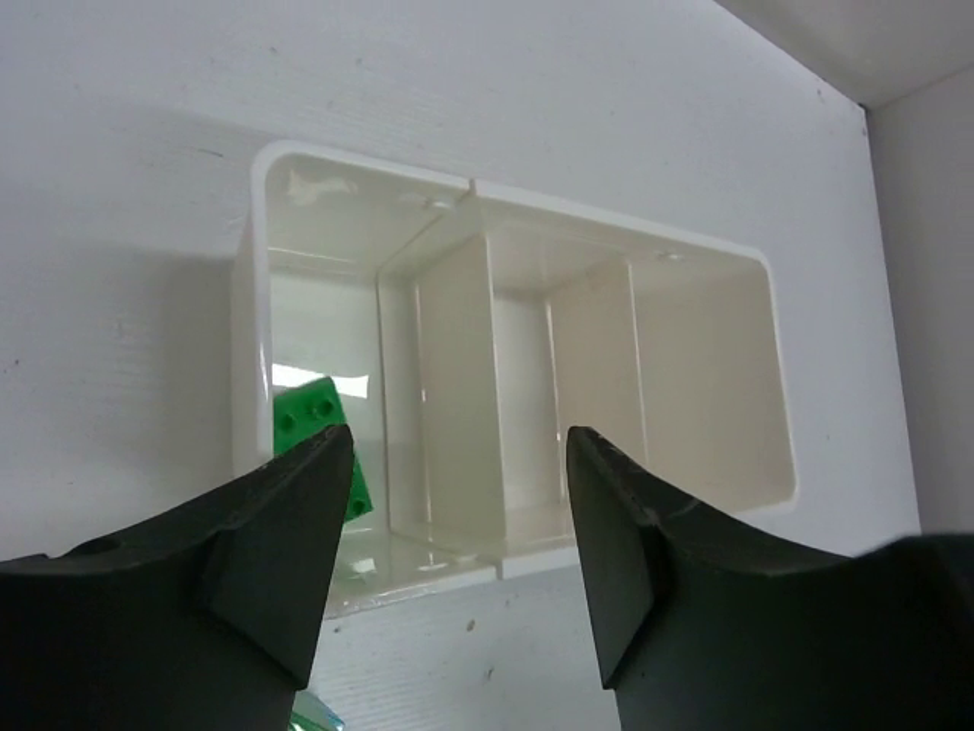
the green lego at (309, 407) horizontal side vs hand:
Left.
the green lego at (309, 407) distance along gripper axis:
65 millimeters.
